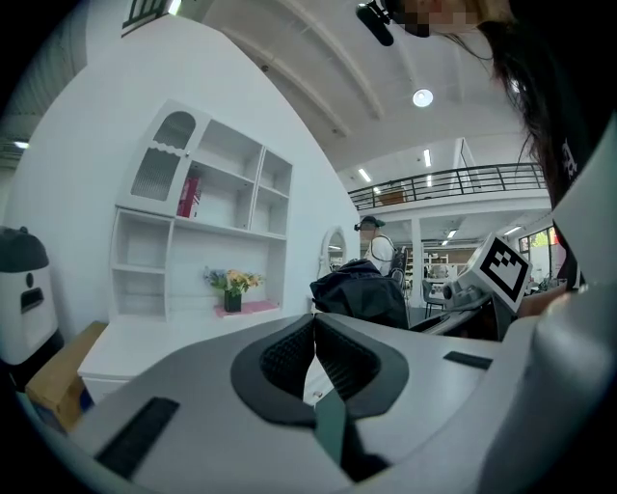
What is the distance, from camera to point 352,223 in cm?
246.8

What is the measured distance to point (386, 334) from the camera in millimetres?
70

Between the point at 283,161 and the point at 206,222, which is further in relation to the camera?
the point at 283,161

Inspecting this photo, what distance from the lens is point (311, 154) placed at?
1.705 meters

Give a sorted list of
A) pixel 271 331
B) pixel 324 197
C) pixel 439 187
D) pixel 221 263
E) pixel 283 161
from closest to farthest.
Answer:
pixel 271 331, pixel 221 263, pixel 283 161, pixel 324 197, pixel 439 187

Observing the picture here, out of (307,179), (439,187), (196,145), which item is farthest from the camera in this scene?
(439,187)

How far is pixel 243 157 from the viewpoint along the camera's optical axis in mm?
1000

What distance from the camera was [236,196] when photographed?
0.985 meters

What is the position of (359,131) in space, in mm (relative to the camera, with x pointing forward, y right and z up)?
(4639, 1857, 4399)

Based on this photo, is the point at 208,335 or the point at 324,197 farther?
the point at 324,197

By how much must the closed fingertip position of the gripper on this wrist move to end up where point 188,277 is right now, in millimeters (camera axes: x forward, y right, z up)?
(620, -760, -144)

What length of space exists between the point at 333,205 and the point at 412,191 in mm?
3789

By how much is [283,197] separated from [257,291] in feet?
2.496

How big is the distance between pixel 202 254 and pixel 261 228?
1.598 feet

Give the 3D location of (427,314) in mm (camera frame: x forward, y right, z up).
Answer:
(2543, 2582, -1526)

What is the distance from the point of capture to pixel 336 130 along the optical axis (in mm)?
4673

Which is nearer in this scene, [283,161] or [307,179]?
[283,161]

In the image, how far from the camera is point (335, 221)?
2036 mm

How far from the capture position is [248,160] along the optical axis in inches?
39.67

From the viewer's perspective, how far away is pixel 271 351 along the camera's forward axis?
0.205 ft

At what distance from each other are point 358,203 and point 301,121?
387.4cm

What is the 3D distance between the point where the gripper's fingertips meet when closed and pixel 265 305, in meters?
1.044

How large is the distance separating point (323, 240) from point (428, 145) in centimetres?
621.3

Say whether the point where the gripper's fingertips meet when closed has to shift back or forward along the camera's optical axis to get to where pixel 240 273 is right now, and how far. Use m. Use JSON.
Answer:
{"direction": "forward", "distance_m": 0.655}

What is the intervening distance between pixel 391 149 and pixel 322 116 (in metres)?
2.777

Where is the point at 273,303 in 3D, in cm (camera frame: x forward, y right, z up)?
(105.7, -29.0, -44.8)

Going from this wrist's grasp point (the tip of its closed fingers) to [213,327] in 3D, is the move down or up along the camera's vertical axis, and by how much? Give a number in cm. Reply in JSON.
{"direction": "down", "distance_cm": 35.1}
